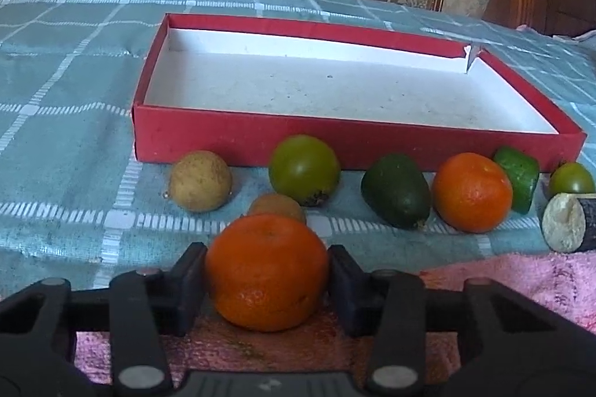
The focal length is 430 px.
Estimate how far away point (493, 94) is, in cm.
38.0
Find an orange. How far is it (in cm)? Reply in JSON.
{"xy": [267, 272], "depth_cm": 12.3}
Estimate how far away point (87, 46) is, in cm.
37.0
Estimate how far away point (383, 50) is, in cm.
40.1
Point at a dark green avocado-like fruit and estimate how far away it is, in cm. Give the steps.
Location: (395, 190)
Edges: (375, 214), (422, 172)
Apparent size = √((422 − 375)² + (214 − 172)²) = 63 px
Real size ≈ 3.1 cm
Depth = focal length × real size / apparent size = 430 × 3.1 / 63 = 21.2 cm
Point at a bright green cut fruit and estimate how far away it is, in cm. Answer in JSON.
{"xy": [519, 175], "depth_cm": 21.6}
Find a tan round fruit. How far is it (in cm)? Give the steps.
Location: (201, 181)
Edges: (168, 182), (233, 182)
Apparent size = 233 − 168 = 65 px
Real size ≈ 3.0 cm
Depth = focal length × real size / apparent size = 430 × 3.0 / 65 = 19.8 cm
